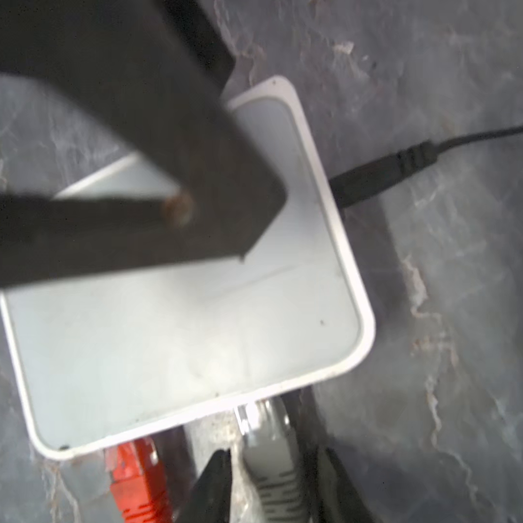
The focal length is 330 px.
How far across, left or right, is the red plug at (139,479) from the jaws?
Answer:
Left: 3.8 centimetres.
